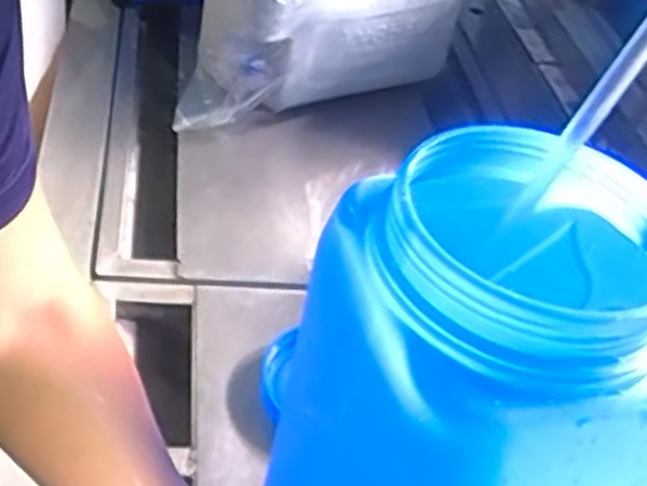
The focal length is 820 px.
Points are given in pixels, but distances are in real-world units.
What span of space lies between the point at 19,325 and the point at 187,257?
51.1 cm

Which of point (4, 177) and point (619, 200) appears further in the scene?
point (619, 200)

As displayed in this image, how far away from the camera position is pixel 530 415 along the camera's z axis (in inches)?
12.92

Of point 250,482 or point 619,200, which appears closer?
point 619,200

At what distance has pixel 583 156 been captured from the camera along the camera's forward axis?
394 mm

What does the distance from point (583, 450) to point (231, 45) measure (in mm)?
747

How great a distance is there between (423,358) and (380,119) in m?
0.789

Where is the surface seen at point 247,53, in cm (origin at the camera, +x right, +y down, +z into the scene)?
(-9.0, -22.6, 96.4)

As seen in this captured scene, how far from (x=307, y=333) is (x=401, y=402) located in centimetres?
11.0

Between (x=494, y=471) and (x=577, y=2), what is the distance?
3.593 feet

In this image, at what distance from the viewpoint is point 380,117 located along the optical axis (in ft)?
3.590

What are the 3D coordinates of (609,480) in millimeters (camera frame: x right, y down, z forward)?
(104, 88, 349)

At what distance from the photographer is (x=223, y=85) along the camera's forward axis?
1.040 m

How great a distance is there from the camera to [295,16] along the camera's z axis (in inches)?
36.96

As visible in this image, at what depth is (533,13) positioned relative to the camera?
1.331 meters

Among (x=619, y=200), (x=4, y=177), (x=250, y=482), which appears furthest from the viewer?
(x=250, y=482)

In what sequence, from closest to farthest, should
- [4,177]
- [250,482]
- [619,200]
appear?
[4,177] < [619,200] < [250,482]

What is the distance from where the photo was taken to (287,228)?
2.994 ft

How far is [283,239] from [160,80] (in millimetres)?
419

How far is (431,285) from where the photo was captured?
0.332 m

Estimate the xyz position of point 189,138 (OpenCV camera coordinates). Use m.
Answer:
(-0.167, -0.130, 1.002)

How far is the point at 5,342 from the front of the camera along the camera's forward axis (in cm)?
35.0

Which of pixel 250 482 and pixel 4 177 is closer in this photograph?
pixel 4 177
